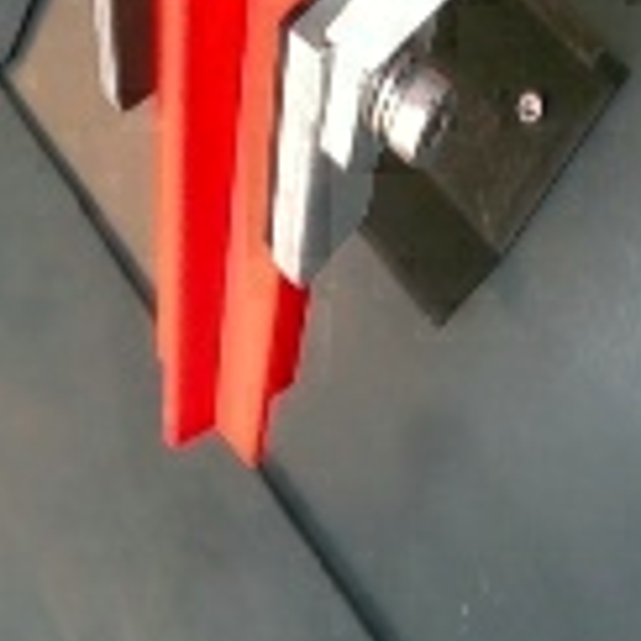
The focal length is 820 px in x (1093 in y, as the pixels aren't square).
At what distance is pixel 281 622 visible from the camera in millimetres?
418

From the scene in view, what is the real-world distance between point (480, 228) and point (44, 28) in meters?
0.286

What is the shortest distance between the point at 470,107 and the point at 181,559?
8.62 inches

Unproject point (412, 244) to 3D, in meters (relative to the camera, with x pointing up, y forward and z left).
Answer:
(0.026, 0.377, -0.040)

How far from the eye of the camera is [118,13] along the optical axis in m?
0.135

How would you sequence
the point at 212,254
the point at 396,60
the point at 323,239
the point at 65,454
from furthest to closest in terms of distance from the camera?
the point at 65,454, the point at 212,254, the point at 323,239, the point at 396,60

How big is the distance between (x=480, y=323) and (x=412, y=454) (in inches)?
2.35

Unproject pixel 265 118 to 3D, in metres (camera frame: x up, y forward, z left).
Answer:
(0.024, 0.131, 0.009)

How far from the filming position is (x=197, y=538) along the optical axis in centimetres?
42.6

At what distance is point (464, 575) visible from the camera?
41.0cm

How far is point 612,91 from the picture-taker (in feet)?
1.181

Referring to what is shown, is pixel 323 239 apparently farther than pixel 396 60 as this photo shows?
Yes

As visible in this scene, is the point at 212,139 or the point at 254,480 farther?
the point at 254,480

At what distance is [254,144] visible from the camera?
0.448 ft

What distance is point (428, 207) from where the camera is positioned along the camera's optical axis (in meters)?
0.386

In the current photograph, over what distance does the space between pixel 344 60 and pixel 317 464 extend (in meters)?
0.344

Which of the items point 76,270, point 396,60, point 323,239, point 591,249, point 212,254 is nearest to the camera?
point 396,60

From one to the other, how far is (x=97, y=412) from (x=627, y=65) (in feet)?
0.941

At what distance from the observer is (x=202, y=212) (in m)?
0.146

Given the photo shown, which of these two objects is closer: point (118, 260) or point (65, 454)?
point (65, 454)

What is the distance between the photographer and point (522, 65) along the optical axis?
372 mm

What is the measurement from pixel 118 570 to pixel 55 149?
0.675 ft

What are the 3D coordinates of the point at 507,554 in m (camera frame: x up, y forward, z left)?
(-0.082, 0.401, -0.085)
